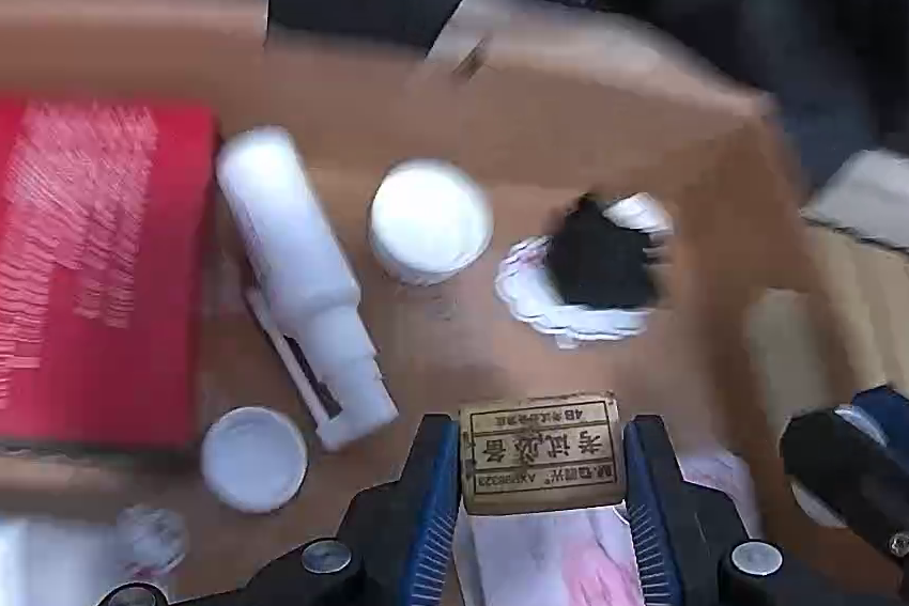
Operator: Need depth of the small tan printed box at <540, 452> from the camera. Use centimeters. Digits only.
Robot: 12.7
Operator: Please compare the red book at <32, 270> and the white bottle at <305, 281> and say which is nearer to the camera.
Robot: red book
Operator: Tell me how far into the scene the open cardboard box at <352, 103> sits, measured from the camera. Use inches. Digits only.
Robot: 8.1
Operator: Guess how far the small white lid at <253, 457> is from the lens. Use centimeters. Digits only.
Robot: 16.5
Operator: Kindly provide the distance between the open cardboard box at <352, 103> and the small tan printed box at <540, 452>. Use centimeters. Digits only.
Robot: 13.4
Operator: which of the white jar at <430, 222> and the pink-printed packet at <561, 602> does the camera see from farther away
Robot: white jar
